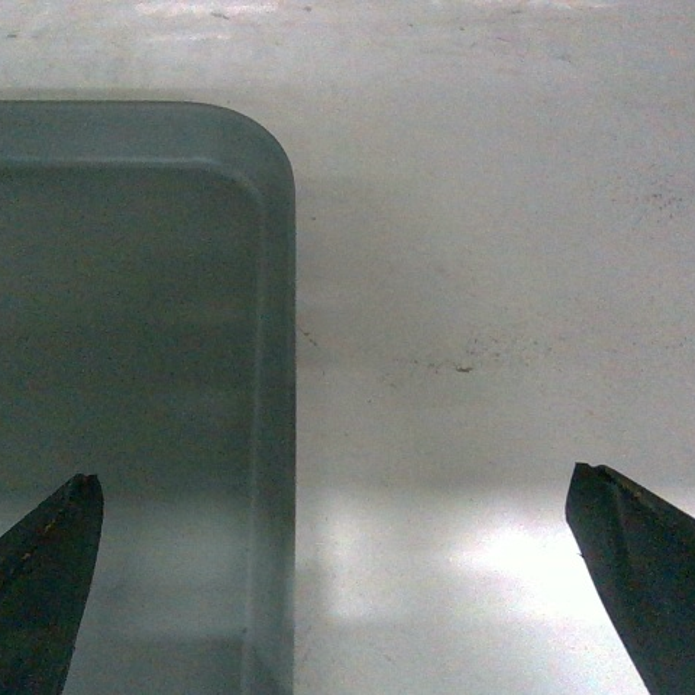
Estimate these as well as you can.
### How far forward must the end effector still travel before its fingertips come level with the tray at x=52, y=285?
72 millimeters

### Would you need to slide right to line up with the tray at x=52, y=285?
No

